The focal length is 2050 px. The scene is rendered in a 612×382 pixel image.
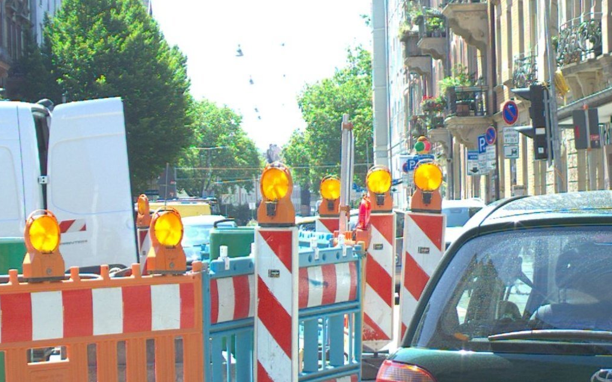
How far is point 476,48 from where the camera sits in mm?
76585

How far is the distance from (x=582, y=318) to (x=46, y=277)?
22.1 ft

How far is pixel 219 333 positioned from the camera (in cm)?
1171

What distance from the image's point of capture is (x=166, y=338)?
11702 millimetres

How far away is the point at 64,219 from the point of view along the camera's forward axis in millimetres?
20737

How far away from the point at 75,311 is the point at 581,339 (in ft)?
18.0

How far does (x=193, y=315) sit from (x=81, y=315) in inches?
30.1

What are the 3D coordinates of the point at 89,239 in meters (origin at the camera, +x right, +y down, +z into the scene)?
(-2.18, 0.49, 20.66)

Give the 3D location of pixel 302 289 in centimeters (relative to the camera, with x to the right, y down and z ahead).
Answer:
(-2, 58, 1207)

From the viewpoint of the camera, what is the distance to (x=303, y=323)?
1208cm

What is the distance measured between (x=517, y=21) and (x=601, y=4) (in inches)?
675

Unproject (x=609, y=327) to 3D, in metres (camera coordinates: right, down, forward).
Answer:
(1.03, 0.46, 6.94)

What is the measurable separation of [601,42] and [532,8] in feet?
54.7

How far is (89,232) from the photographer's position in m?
20.7

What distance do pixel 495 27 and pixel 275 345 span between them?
170ft

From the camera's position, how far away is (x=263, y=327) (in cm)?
1215

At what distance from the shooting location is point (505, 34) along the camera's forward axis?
63.2 m

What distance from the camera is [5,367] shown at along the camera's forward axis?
492 inches
